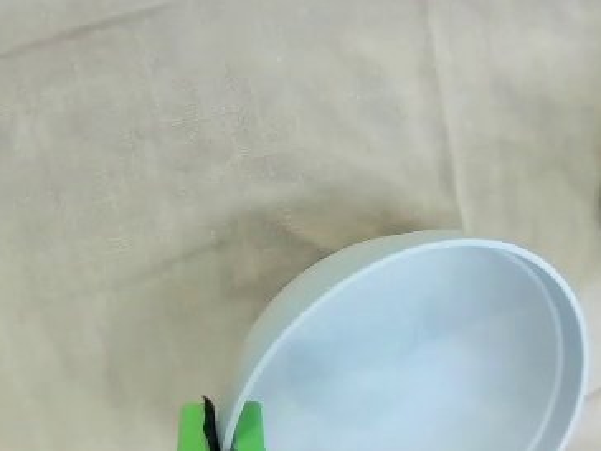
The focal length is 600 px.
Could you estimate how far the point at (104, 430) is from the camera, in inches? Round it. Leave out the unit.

7

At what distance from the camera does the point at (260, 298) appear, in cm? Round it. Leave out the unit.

19

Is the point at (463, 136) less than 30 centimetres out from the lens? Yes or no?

Yes

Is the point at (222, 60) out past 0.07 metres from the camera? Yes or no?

Yes

